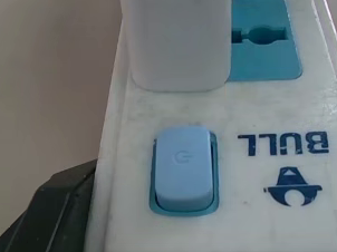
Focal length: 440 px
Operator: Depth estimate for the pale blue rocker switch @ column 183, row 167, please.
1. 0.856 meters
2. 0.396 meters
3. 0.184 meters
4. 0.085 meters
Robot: 4
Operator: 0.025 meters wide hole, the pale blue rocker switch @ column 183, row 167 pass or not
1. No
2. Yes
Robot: 2
